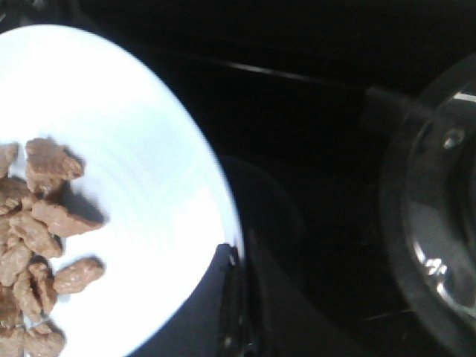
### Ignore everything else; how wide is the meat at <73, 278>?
~0.4 inches

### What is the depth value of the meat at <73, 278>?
~6.1 inches

